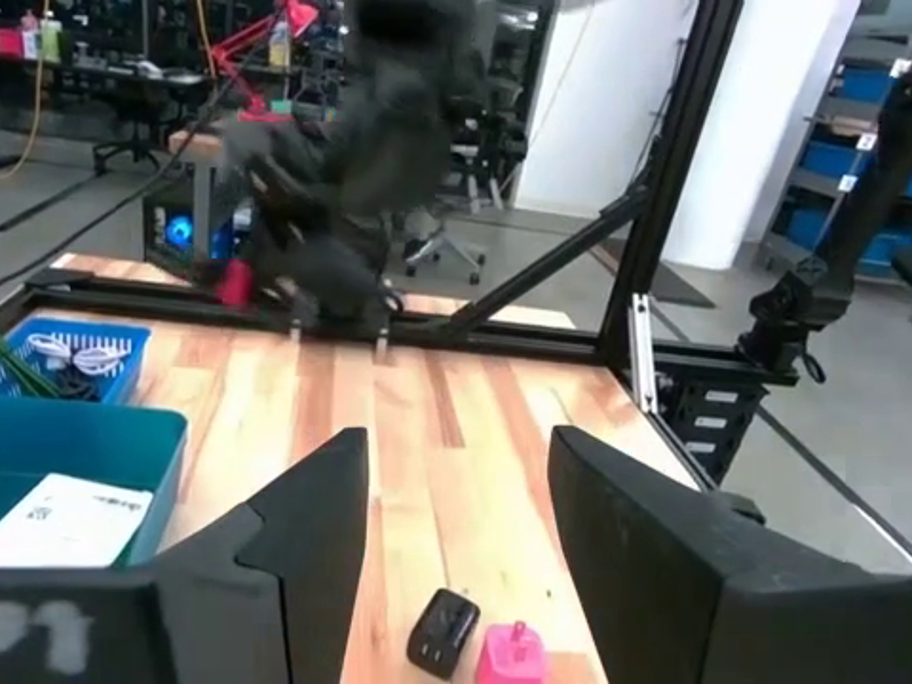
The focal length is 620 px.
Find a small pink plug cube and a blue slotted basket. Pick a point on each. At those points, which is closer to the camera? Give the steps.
Small pink plug cube: pixel (504, 652), depth ~ 35.7 cm
Blue slotted basket: pixel (107, 333), depth ~ 60.3 cm
Comparison: 35.7 < 60.3
Answer: small pink plug cube
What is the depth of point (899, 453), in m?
2.668
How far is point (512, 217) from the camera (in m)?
4.668
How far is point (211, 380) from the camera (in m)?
0.652
